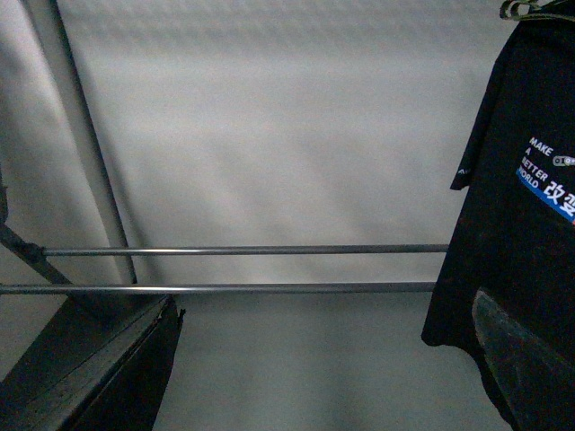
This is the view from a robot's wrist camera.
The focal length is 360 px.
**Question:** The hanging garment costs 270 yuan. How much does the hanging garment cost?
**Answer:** The hanging garment costs 270 yuan.

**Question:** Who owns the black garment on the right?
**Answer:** Can't tell from the photo

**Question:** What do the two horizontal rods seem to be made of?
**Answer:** The rods seem to be made of shiny metal.

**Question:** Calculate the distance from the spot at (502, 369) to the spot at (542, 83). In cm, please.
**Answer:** 66.3 cm.

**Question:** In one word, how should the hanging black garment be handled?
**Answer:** Gently

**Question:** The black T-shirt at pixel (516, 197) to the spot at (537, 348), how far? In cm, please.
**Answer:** 69.8 cm.

